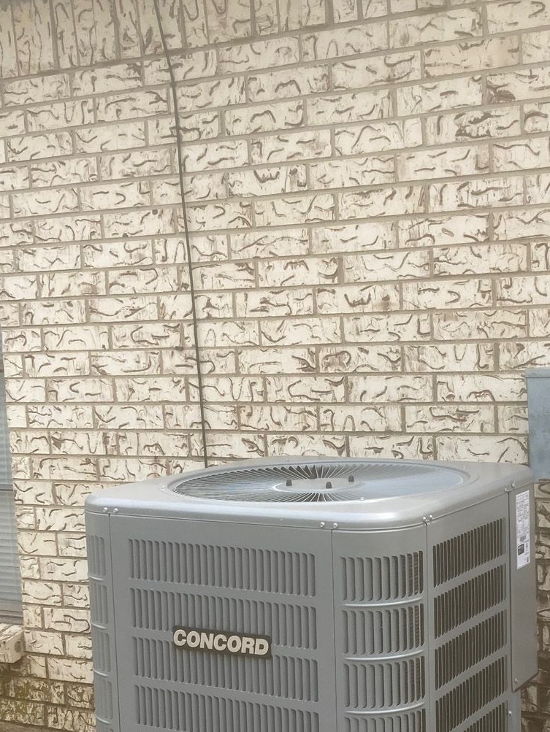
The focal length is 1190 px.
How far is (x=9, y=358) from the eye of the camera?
4941 mm

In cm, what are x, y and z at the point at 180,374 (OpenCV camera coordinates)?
(-35, 3, 447)

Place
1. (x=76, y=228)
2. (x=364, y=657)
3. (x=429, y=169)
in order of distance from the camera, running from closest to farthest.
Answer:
(x=364, y=657) < (x=429, y=169) < (x=76, y=228)

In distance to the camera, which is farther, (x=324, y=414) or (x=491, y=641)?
(x=324, y=414)

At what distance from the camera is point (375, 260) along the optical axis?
397cm

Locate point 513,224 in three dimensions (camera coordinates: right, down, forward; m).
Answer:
(0.74, -0.44, 3.69)

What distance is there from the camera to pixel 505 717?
306 cm

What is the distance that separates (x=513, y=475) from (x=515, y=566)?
0.24 meters

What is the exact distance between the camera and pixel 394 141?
390 cm

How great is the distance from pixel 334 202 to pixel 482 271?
1.93ft

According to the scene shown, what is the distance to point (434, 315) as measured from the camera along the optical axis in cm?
386

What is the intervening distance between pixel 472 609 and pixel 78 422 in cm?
232

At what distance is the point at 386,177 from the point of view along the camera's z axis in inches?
155

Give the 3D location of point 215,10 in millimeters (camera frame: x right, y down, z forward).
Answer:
(-197, -1218, 4280)

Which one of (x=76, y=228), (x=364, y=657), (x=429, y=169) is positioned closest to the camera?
(x=364, y=657)

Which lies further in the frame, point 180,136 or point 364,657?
point 180,136

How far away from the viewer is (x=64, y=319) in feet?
15.6

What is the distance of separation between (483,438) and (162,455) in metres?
1.34

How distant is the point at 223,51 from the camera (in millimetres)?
4276

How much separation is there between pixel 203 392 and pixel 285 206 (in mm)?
751

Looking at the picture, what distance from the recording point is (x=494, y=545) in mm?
2954

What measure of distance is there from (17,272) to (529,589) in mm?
2607

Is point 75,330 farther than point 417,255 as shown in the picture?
Yes
